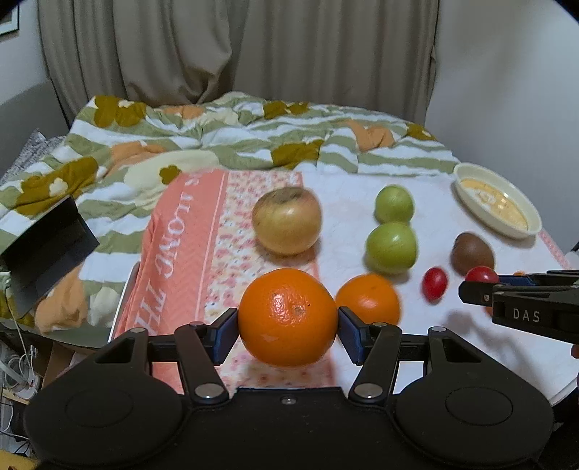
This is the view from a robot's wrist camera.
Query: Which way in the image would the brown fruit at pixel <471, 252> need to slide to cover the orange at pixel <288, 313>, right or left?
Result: left
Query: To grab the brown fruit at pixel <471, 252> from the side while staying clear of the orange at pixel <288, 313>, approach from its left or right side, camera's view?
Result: right
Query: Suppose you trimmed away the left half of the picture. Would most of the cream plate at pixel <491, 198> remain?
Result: yes
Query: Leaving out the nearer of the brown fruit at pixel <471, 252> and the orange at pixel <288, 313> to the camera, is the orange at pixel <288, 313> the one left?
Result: no
